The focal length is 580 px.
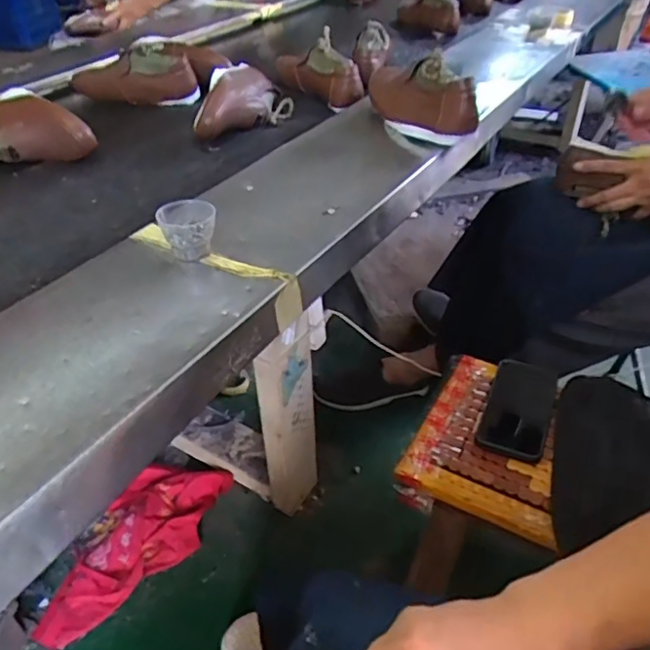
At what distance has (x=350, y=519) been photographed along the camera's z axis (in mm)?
1202

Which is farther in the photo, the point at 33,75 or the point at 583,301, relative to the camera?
the point at 33,75

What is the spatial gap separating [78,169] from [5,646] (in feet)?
2.638

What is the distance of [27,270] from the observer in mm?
715

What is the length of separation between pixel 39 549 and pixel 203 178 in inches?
25.58

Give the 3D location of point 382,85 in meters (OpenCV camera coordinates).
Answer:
(0.099, -0.415, 1.001)

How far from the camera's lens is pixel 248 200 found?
2.447ft

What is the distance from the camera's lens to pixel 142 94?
119.1cm

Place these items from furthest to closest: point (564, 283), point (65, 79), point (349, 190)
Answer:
point (65, 79)
point (564, 283)
point (349, 190)

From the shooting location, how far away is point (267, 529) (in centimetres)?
116.9

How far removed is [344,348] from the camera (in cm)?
137.5

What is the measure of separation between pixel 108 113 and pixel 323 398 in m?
0.827

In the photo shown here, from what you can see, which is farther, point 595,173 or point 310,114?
point 310,114

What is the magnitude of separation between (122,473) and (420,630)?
0.249m

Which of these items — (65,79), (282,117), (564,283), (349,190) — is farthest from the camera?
(65,79)

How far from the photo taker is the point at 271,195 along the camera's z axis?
76.6 centimetres

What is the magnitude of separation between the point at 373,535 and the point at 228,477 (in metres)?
0.318

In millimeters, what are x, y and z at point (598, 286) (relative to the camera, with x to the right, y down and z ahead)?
(428, -61, 928)

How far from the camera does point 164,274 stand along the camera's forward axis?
633 millimetres

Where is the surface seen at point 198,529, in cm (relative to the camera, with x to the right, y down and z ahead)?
(-25.1, 40.4, 114.3)

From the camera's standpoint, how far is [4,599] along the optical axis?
0.394 m

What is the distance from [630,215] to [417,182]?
1.321 ft

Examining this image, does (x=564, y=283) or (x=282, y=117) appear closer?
(x=564, y=283)
